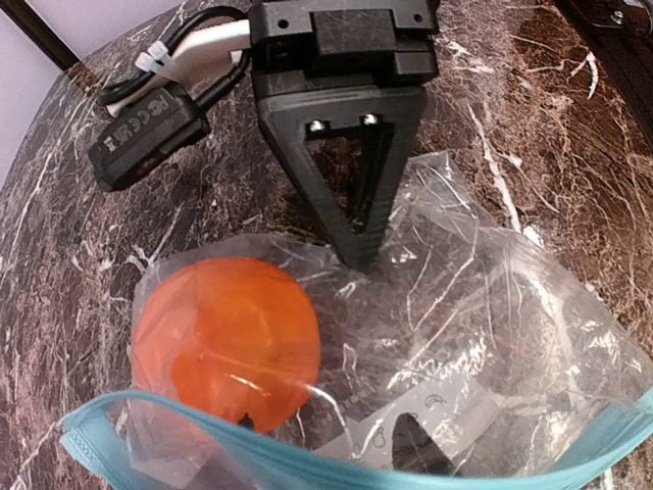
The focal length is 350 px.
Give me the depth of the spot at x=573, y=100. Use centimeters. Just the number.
16.9
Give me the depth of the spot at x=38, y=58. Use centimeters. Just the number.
44.3
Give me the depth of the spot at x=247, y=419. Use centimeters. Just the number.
12.3
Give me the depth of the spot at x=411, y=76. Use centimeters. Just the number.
11.2
